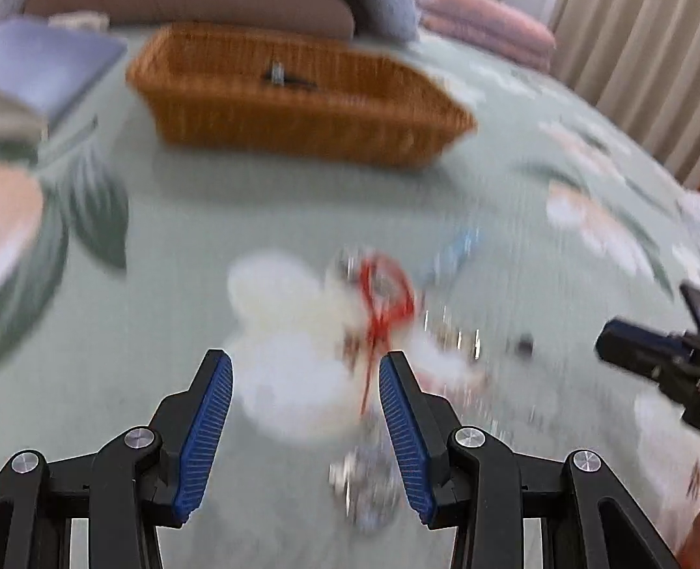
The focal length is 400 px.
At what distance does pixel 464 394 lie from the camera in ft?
0.67

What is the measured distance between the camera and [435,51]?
87.7cm

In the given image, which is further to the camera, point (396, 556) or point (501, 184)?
point (501, 184)

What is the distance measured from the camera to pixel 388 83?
0.42m

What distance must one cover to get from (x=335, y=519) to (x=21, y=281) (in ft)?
0.64

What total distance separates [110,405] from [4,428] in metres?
0.05

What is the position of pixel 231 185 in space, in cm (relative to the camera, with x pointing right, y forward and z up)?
(-8.2, 26.4, 6.8)

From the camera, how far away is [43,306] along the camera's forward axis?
0.16 m

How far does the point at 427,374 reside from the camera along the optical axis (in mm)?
206

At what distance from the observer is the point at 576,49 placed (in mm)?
1670

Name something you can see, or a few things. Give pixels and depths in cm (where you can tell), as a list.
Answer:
- basket [297,103]: 24.9 cm
- red cord [385,296]
- blue book [24,68]: 24.9 cm

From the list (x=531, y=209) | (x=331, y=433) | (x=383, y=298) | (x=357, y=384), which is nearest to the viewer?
(x=331, y=433)

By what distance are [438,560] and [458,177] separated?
0.33 meters

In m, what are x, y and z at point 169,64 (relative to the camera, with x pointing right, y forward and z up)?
(-0.171, 0.318, 0.212)

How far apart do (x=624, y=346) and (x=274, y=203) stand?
0.768ft

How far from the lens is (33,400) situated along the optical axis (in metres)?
0.13

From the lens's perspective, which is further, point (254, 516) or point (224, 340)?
point (224, 340)

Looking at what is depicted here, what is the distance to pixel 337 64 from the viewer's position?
0.39 metres
